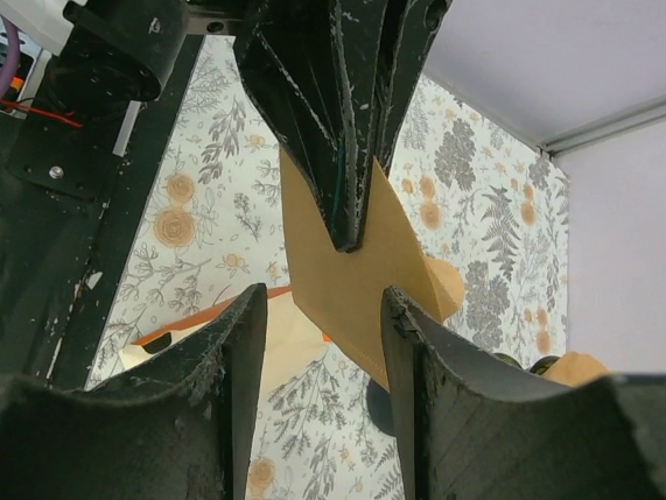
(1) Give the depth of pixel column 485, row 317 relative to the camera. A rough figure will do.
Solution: 67 cm
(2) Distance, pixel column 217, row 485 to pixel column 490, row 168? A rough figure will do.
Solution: 74 cm
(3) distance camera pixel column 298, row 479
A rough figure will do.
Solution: 47 cm
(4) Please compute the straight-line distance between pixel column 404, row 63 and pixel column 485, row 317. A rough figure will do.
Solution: 59 cm
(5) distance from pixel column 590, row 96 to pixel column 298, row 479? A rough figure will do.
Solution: 74 cm
